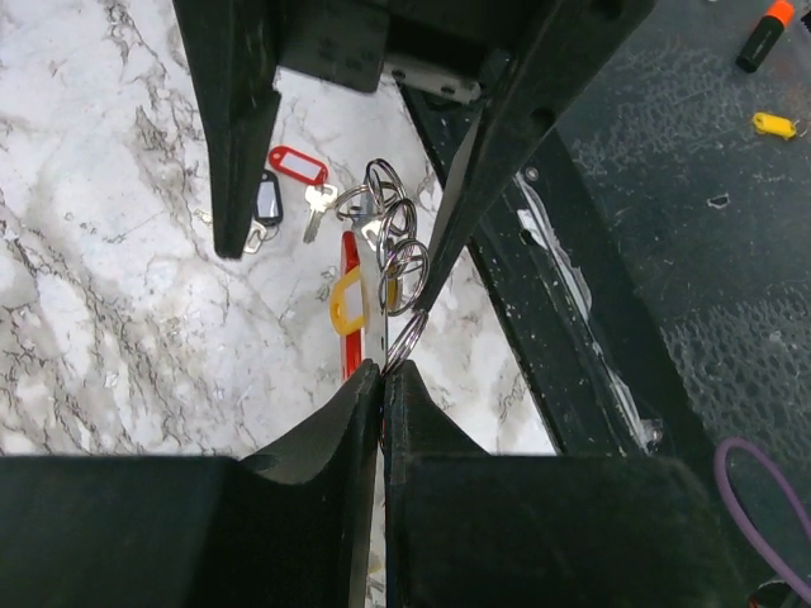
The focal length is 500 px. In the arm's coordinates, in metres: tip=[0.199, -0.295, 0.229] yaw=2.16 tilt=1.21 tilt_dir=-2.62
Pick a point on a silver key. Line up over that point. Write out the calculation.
Silver key: at (322, 196)
Going straight down, the gripper lands at: (343, 433)
Gap right in the picture: about -0.023 m
Gap up in the picture: about 0.179 m
Picture right, in the arm's axes = (cos(yaw), sin(yaw)) = (cos(2.16), sin(2.16)) = (-0.556, 0.831)
Picture up, in the arm's axes = (-sin(yaw), cos(yaw)) = (-0.831, -0.556)
Move = gap right * picture right + gap up * picture up = -0.023 * (-0.556, 0.831) + 0.179 * (-0.831, -0.556) = (-0.136, -0.119) m
Target = tip + move = (0.199, -0.295) + (-0.136, -0.119) = (0.063, -0.414) m
Length of the move = sqrt((-0.136)^2 + (-0.119)^2) = 0.181 m
Lined up before the move (within 0.02 m)? 0.181 >= 0.02, so no
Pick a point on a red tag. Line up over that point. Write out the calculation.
Red tag: at (288, 161)
Going straight down, the gripper lands at: (343, 433)
Gap right in the picture: about -0.052 m
Gap up in the picture: about 0.207 m
Picture right, in the arm's axes = (cos(yaw), sin(yaw)) = (cos(2.16), sin(2.16)) = (-0.556, 0.831)
Picture up, in the arm's axes = (-sin(yaw), cos(yaw)) = (-0.831, -0.556)
Move = gap right * picture right + gap up * picture up = -0.052 * (-0.556, 0.831) + 0.207 * (-0.831, -0.556) = (-0.143, -0.158) m
Target = tip + move = (0.199, -0.295) + (-0.143, -0.158) = (0.056, -0.453) m
Length of the move = sqrt((-0.143)^2 + (-0.158)^2) = 0.213 m
Lined up before the move (within 0.02 m)? 0.213 >= 0.02, so no
